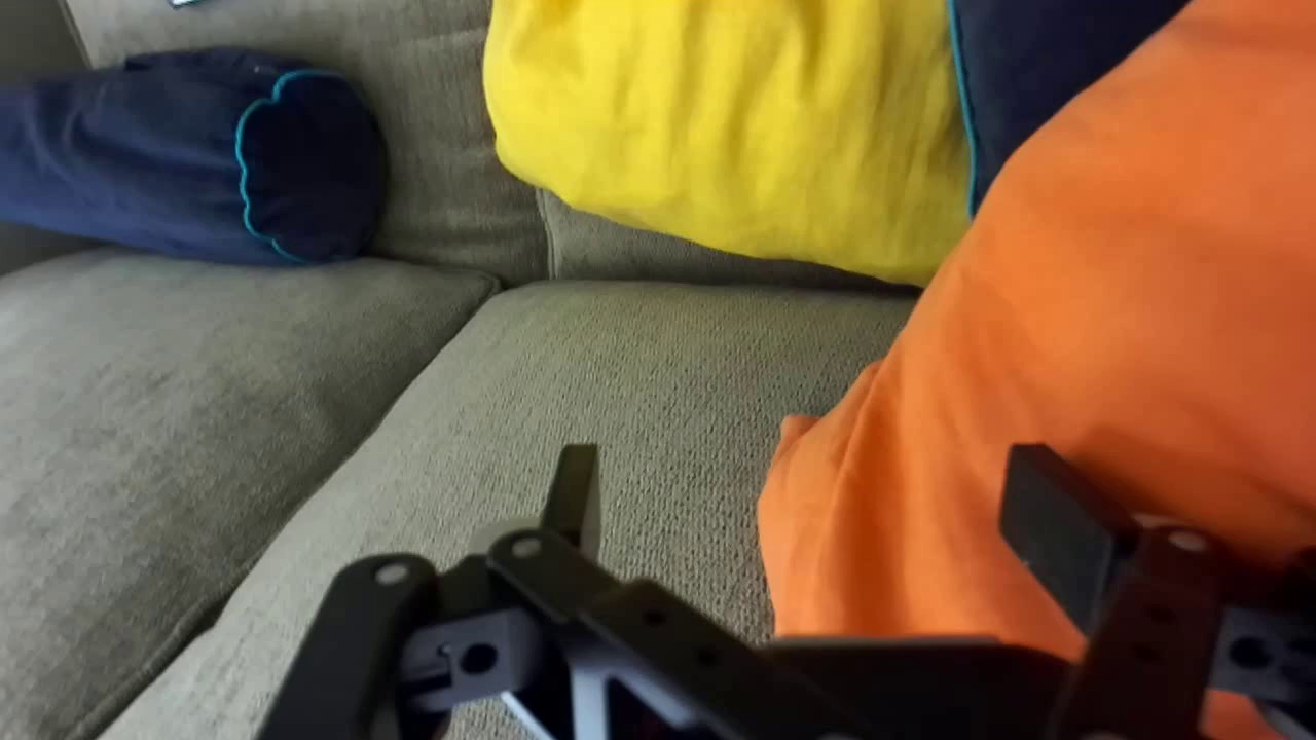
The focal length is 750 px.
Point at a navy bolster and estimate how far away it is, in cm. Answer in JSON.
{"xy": [186, 154], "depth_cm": 58.5}
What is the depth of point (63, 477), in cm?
48.3
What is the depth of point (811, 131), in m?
0.381
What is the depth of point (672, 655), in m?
0.085
